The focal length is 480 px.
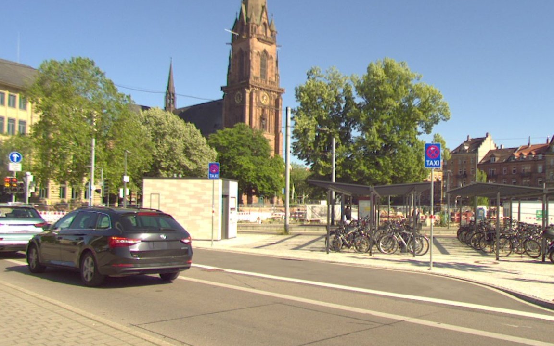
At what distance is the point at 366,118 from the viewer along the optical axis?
59032 millimetres

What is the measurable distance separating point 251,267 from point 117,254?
15.8ft

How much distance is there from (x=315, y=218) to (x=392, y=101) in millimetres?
19100

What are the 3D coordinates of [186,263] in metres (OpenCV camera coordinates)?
(-1.71, 1.70, 9.47)

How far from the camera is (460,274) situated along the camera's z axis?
438 inches

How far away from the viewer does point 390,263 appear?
13.9 metres

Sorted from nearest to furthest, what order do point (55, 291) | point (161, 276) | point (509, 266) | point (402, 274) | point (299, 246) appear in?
point (55, 291)
point (161, 276)
point (402, 274)
point (509, 266)
point (299, 246)

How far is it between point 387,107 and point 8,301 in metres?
57.6

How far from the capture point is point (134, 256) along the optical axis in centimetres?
887

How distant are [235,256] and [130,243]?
7374 millimetres

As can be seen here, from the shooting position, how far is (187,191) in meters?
22.9

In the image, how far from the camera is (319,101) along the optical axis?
69093mm

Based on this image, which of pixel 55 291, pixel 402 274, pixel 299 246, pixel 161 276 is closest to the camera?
pixel 55 291

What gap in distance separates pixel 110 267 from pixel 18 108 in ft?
270

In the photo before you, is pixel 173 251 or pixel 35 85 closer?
pixel 173 251

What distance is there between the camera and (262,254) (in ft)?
53.9

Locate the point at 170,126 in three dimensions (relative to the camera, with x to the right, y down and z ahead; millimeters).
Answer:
(-15949, -6865, 76556)

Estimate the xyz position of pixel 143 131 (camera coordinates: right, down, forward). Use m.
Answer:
(-19.12, -5.82, 73.54)

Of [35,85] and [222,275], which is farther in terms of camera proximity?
[35,85]

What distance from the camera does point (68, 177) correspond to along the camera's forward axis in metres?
70.2

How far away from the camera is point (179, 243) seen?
369 inches

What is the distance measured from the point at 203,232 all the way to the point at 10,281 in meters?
12.7

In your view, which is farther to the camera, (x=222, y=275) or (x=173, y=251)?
(x=222, y=275)
